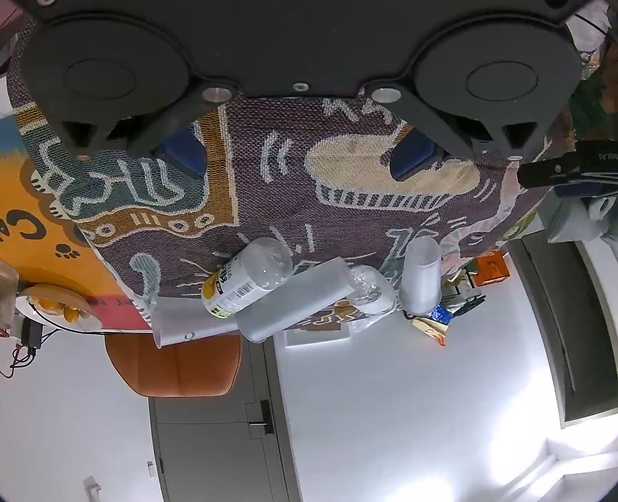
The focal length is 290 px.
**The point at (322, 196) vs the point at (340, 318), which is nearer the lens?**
The point at (322, 196).

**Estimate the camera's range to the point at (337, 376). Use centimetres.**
173.3 cm.

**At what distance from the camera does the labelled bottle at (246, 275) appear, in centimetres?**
31.2 cm.

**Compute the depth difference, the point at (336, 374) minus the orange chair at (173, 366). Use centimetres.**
91.7 cm.

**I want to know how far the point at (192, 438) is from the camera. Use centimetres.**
138.2 cm.

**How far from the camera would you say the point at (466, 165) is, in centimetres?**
27.5 cm.

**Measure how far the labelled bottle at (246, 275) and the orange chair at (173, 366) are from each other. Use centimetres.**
72.1 cm.

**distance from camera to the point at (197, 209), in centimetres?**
26.6 cm.

